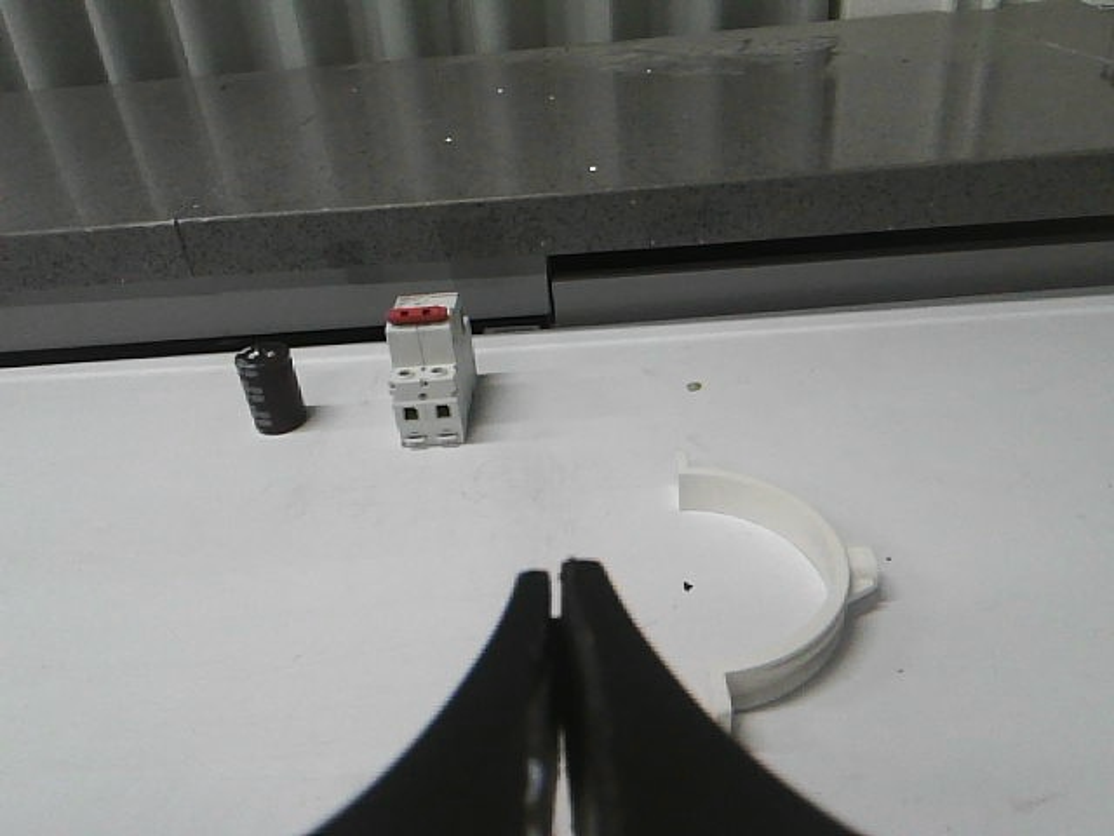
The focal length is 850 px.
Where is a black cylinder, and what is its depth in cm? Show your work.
Pixel: (265, 364)
Opposite edges: (258, 344), (285, 431)
Size in the image = √((285 − 258)² + (431 − 344)²) = 91 px
Actual size ≈ 5.2 cm
Distance = focal length × actual size ÷ size in the image = 850 × 5.2 ÷ 91 = 48.6 cm
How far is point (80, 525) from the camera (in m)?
0.438
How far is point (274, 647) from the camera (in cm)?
35.2
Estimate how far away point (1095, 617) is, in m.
0.327
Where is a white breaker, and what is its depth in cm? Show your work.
Pixel: (430, 384)
Opposite edges: (427, 295), (436, 445)
Size in the image = √((436 − 427)² + (445 − 295)²) = 150 px
Actual size ≈ 8.2 cm
Distance = focal length × actual size ÷ size in the image = 850 × 8.2 ÷ 150 = 46.5 cm
